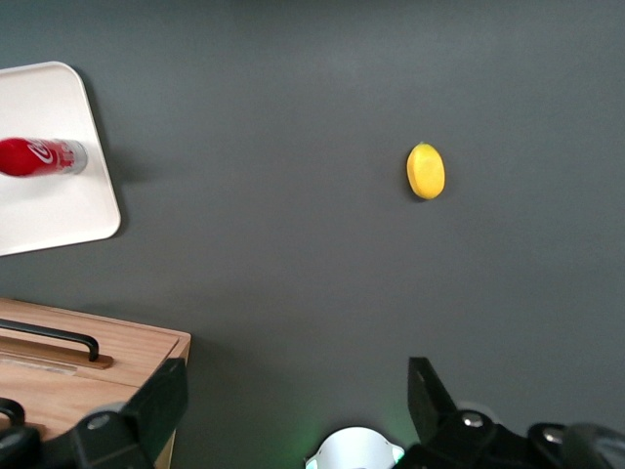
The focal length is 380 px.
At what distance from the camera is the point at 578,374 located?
0.679 metres

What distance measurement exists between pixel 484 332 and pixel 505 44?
467mm

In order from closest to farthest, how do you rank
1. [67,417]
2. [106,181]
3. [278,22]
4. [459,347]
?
[67,417] < [278,22] < [106,181] < [459,347]

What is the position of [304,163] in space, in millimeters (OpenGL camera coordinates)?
(-20, 111, -583)

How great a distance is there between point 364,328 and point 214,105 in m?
0.434

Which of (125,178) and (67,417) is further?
(125,178)

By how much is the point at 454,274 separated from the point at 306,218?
26.6 cm

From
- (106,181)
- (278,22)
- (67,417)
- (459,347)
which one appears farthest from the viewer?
(459,347)

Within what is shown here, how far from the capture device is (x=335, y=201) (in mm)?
597

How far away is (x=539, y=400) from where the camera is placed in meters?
0.687

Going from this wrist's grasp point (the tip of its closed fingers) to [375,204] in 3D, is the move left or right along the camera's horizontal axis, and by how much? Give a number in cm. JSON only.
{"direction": "right", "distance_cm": 10.3}

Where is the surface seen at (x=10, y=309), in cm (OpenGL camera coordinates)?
(-47.4, -11.5, -57.6)

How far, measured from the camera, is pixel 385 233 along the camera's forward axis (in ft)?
2.004

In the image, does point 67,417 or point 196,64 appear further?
point 196,64

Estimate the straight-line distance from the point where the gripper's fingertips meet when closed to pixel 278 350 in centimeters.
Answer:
51.5

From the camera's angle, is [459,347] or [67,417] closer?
[67,417]

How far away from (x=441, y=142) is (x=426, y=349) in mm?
352

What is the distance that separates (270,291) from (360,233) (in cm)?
17.8

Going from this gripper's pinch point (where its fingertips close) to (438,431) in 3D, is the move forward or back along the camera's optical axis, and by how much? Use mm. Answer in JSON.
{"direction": "back", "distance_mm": 62}

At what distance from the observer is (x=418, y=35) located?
552 millimetres

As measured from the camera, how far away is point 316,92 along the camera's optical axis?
56.2 centimetres

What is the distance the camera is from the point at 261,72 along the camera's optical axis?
0.554m

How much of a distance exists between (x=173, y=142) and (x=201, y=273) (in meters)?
0.210

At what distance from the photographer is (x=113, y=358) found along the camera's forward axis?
1.706 feet

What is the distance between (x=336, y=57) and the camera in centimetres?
55.4

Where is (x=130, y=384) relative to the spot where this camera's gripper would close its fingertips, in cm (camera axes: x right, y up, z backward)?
(-22.8, -13.7, -32.0)

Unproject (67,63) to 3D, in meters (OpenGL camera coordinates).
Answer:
(-0.362, 0.249, -0.542)
